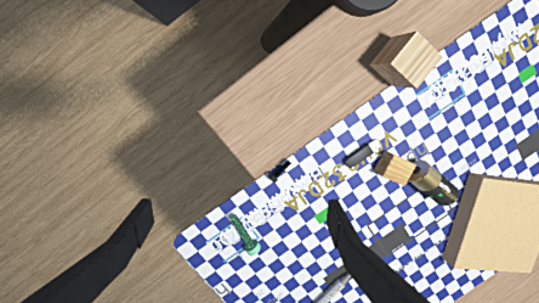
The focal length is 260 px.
- Is the marker at <325, 297> to the gripper's left or to its right?
- Right
- Vertical misalignment, gripper frame, to the marker at <325, 297>: how much and which way? A rough figure will do.
- Down 0.27 metres
- How should I move, left or right, to get my gripper in line with the bolt at <279, 172>?
- Right
